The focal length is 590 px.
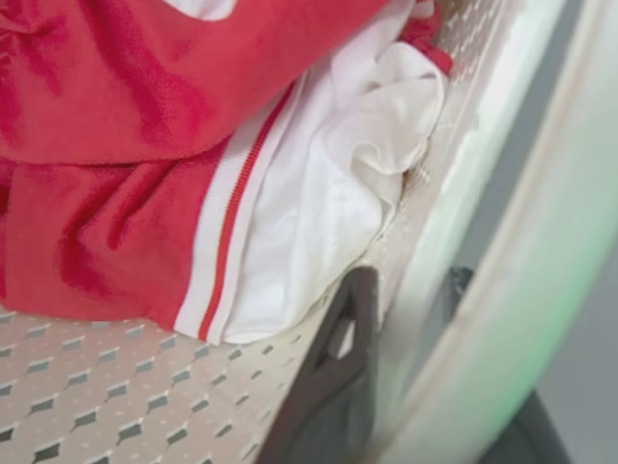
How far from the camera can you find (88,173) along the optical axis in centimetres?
20.6

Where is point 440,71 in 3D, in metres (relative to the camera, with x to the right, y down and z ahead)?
(0.040, -0.049, 0.178)

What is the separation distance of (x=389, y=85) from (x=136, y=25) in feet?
0.26

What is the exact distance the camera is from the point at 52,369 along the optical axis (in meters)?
0.20

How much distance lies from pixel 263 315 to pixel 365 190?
0.186 feet

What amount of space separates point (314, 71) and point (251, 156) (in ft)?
0.11

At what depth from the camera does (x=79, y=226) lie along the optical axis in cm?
21.1

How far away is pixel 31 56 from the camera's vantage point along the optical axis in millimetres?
201

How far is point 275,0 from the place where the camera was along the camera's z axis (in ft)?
0.57

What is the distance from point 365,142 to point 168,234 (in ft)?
0.25

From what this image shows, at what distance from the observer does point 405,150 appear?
0.18m

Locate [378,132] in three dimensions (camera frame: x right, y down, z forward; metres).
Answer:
(0.021, -0.030, 0.176)

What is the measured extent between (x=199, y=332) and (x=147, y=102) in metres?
0.08

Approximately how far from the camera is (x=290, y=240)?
19.7cm

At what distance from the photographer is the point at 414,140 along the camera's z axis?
0.18 meters

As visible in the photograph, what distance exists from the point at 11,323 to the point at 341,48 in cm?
14.6

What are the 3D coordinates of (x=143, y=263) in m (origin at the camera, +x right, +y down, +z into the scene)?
(-0.056, 0.011, 0.209)

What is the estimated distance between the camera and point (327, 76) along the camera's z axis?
0.624ft
